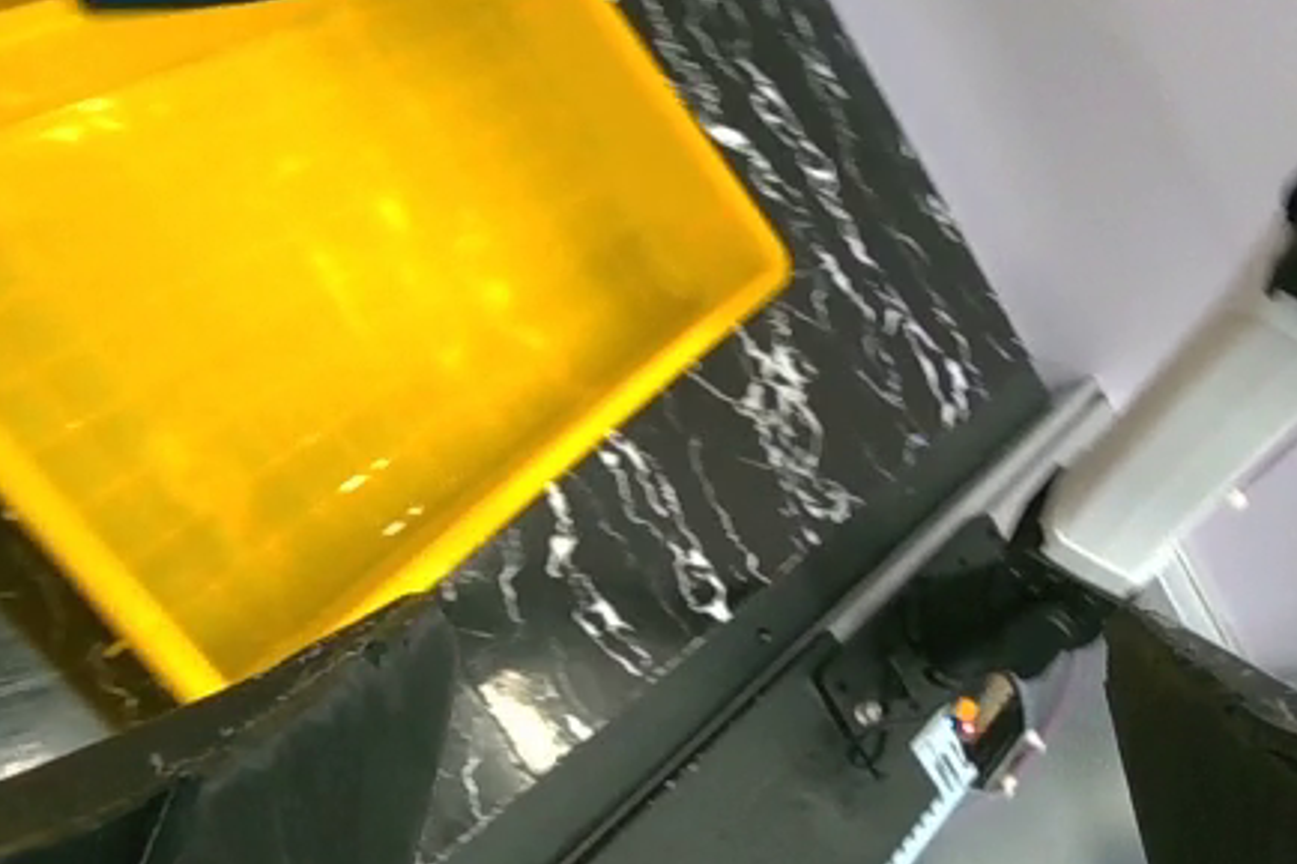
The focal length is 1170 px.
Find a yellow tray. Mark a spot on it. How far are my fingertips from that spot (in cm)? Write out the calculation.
Where the fingertips would meet: at (783, 619), depth ≈ 14.9 cm
Yellow tray: at (267, 291), depth ≈ 49.3 cm
Forward = object depth - fingertip depth = 49.3 - 14.9 = 34.4 cm
Right of the fingertips ≈ -22.4 cm
Down from the fingertips ≈ -9.5 cm
Total distance = √(forward² + right² + down²) = √(34.4² + (-22.4)² + (-9.5)²) = 42.1 cm
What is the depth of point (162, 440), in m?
0.45
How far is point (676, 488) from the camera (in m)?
0.61
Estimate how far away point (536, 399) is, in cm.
56.7
